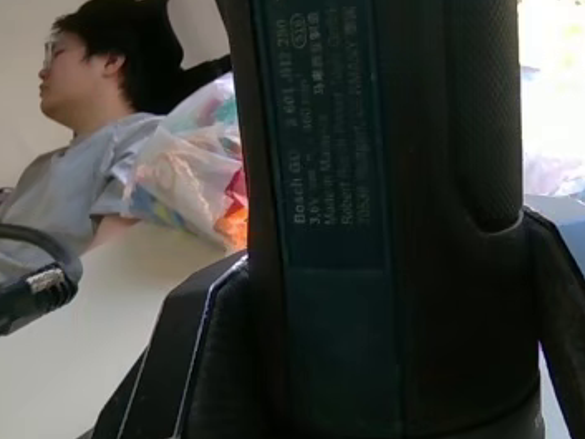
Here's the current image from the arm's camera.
Judging by eye, pixel x=511, y=244 is 7.3 centimeters from the camera.
Comparing pixel x=101, y=67 with pixel x=146, y=426, the object at greater depth is pixel x=101, y=67.
The scene depth at pixel x=242, y=424 is 7.5 centimeters.
Seen from the camera, pixel x=289, y=257 lies at a depth of 7.5 centimeters.
Straight-line distance, pixel x=511, y=244 to pixel x=242, y=424: 3.7 centimeters.
The real-world distance between pixel x=287, y=58 and pixel x=289, y=257 is approximately 2.2 centimeters.
The 3D distance between pixel x=146, y=426 and pixel x=169, y=431 comes to 0.3 centimeters.
